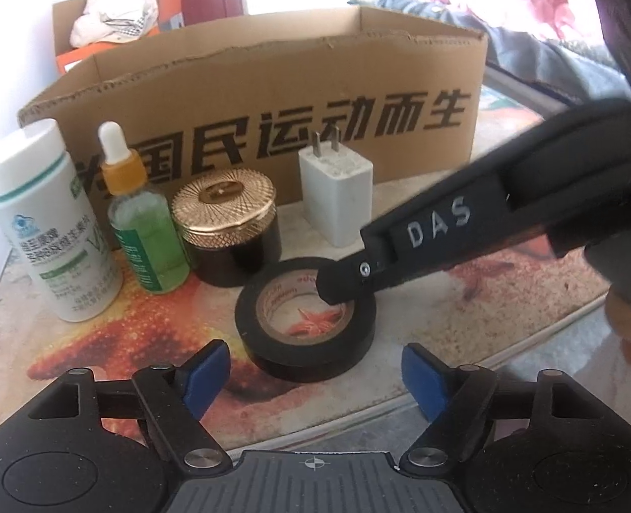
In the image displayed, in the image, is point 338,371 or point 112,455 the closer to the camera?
point 112,455

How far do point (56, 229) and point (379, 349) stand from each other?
0.537 feet

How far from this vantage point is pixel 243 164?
0.22 m

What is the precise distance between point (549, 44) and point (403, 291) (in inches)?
20.26

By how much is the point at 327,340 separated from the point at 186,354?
69mm

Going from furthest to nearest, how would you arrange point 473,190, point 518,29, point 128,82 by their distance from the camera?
point 518,29 → point 128,82 → point 473,190

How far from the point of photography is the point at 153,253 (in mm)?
180

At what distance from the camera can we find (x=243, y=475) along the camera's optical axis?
0.186 feet

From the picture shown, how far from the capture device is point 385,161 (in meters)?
0.26

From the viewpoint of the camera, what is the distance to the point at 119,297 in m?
0.20

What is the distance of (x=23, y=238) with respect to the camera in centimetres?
14.1

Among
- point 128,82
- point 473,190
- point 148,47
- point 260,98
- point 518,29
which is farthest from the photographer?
point 518,29

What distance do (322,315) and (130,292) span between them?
0.371ft

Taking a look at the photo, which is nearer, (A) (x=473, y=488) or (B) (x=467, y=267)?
(A) (x=473, y=488)

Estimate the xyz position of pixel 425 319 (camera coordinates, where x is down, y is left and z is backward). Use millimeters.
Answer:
(31, -54, -178)

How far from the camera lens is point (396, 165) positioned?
26.0 centimetres

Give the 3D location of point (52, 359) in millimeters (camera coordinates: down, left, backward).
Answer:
(56, 145, -166)

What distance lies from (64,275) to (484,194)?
189 millimetres

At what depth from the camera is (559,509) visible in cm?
4.0

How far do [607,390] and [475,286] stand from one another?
0.307 feet

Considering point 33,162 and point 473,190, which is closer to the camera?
point 473,190

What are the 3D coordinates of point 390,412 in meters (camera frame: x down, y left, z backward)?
(0.064, -0.031, -0.144)

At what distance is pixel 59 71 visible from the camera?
101.2 centimetres
